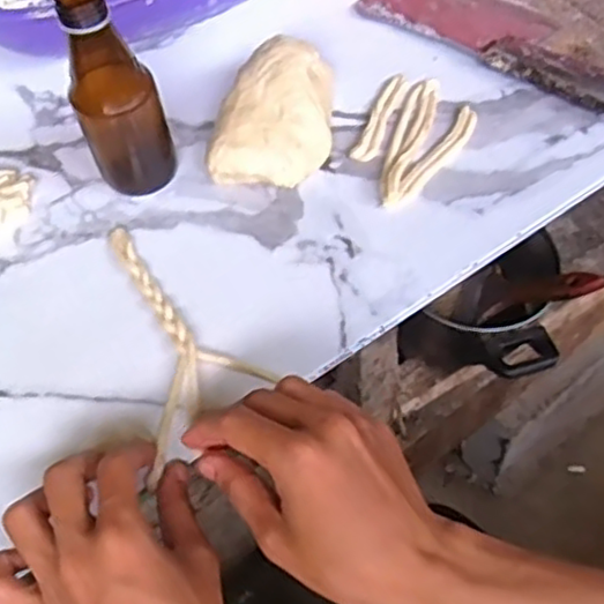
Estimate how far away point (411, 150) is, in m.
0.518
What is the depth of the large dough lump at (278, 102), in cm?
51.5
